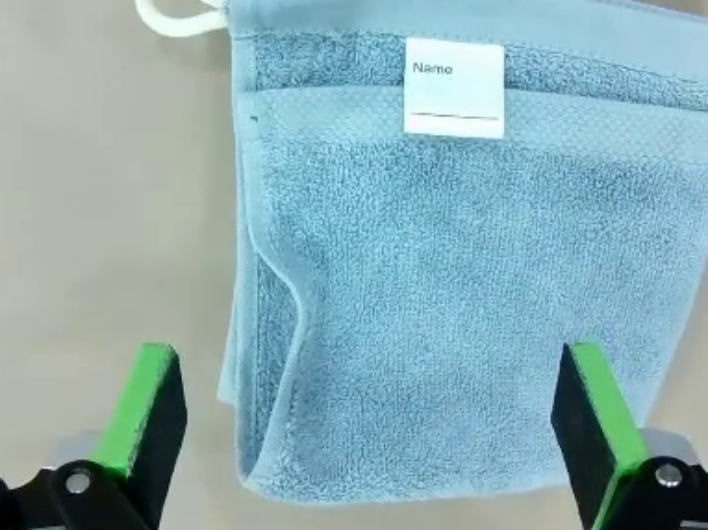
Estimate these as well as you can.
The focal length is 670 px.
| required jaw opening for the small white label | 0.03 m |
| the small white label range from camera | 0.20 m |
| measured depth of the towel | 0.22 m |
